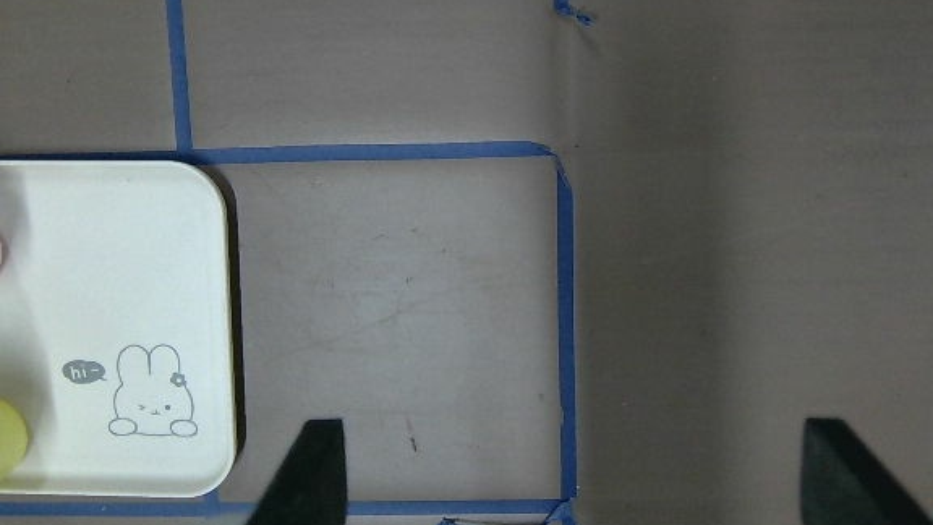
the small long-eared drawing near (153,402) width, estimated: 4.8 cm.
